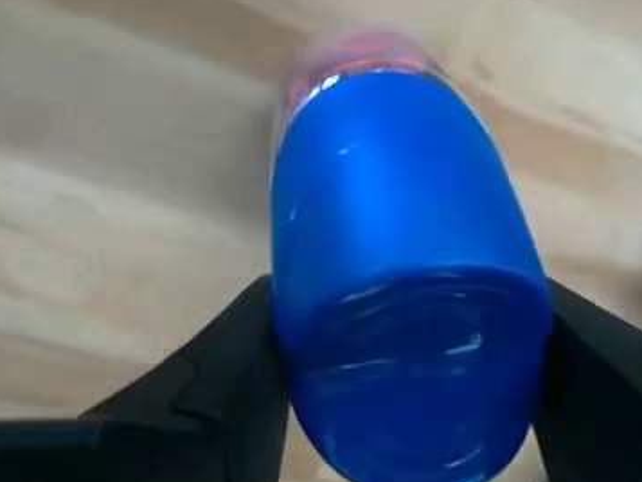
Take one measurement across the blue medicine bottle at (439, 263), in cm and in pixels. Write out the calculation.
Real size ~ 4.0 cm
Edge pixels: (272, 269), (540, 260)
Size in the image = sqrt((540 - 272)**2 + (269 - 260)**2) = 268 px
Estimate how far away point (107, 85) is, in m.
0.155
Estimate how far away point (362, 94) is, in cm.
10.3
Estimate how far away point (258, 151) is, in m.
0.167
